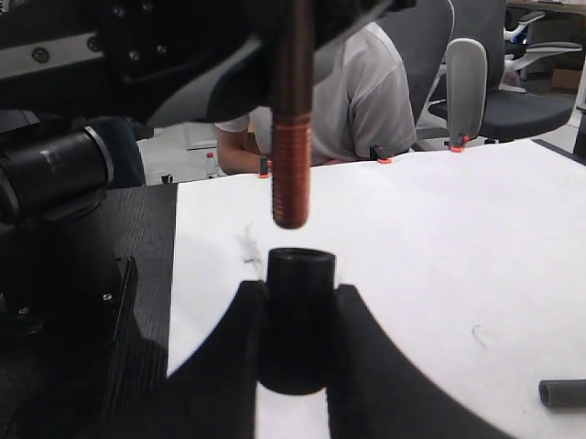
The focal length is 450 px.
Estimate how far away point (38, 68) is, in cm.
13.4
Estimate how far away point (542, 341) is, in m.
0.363
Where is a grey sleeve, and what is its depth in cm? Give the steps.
Location: (560, 393)
Edge pixels: (562, 379), (562, 408)
Span in pixels = 408 - 379 = 29 px
Actual span ≈ 1.9 cm
Depth = focal length × actual span / span in pixels = 450 × 1.9 / 29 = 29.5 cm
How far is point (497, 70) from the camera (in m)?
2.091
